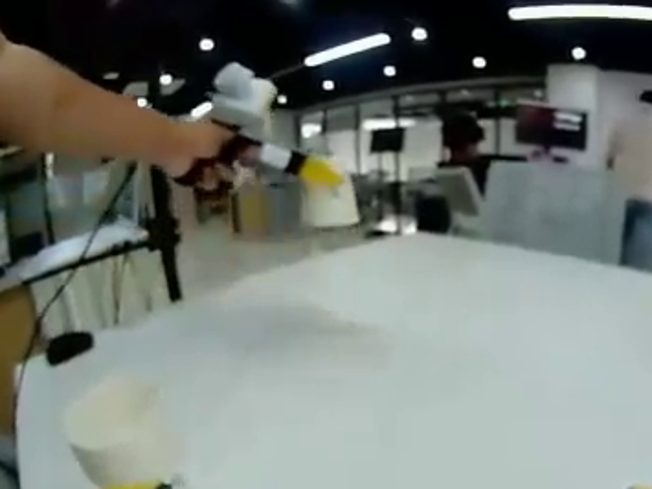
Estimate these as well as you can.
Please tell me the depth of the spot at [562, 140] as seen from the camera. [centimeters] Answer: around 255.5 cm
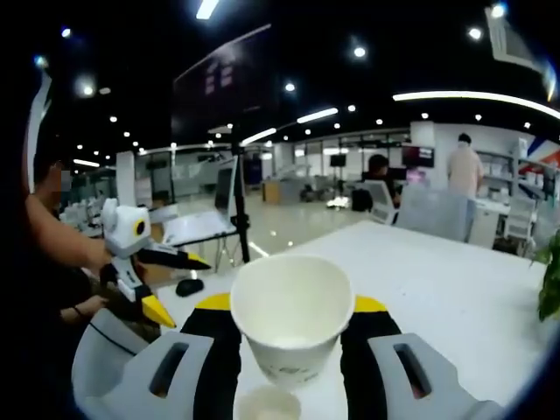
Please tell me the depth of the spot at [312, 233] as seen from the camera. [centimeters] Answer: around 345.5 cm
